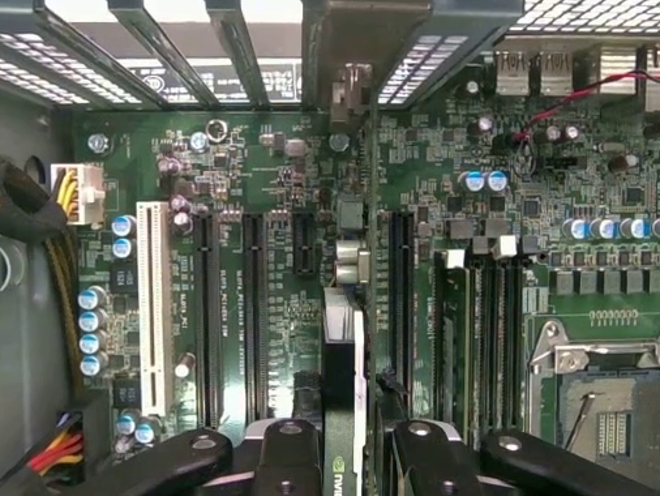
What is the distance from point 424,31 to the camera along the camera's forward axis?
0.388 ft

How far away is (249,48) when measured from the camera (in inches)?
5.35

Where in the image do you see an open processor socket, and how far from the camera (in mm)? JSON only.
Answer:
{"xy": [612, 406], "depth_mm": 229}

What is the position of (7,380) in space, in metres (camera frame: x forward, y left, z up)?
(0.177, 0.112, -0.046)

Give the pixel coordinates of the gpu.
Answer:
[342, 411]

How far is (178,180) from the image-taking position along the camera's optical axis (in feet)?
0.698

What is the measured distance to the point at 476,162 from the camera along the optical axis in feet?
0.720

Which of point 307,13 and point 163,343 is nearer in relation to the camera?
point 307,13

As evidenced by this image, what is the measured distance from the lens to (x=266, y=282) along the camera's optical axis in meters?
0.218

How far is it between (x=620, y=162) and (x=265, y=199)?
152 mm

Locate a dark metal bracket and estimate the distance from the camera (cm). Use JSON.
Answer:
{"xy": [355, 29], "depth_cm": 11.8}

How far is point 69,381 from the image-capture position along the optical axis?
0.718 feet

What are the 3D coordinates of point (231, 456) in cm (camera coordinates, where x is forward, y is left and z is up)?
(10.0, 1.9, -4.0)

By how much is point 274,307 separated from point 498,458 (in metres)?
0.136

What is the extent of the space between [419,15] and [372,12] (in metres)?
0.010

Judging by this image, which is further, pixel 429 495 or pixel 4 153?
pixel 4 153

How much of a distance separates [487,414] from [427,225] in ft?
0.284

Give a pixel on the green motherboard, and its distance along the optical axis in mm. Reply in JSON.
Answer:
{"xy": [286, 170], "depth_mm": 216}

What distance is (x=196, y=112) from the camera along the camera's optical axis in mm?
212

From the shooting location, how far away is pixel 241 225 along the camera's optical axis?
216 millimetres

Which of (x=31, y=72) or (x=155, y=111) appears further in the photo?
(x=155, y=111)
